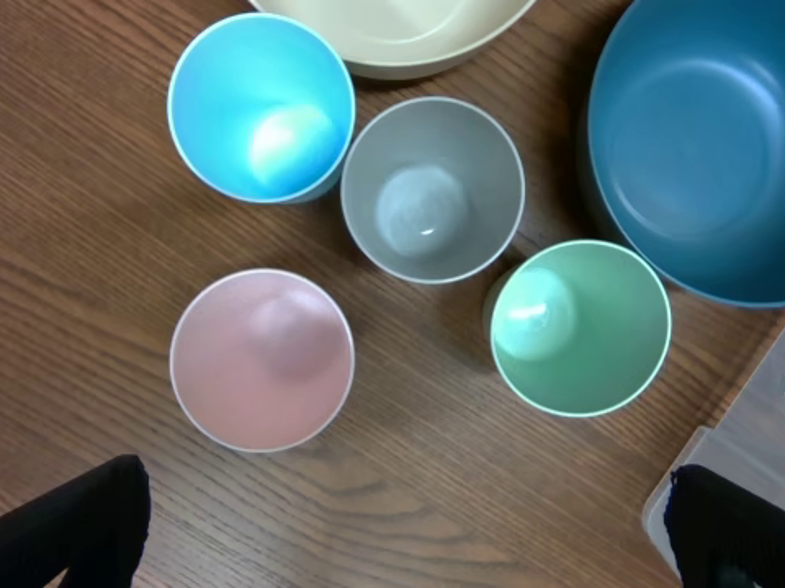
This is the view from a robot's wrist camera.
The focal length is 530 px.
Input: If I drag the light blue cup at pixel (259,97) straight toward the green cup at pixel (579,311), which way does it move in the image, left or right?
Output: right
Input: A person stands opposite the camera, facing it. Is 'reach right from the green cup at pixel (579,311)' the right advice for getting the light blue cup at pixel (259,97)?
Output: yes
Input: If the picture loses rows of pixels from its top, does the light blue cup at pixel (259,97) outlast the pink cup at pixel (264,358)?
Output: no
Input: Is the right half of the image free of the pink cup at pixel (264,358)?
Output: yes
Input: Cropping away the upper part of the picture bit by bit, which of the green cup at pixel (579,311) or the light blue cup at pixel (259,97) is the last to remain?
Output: the green cup
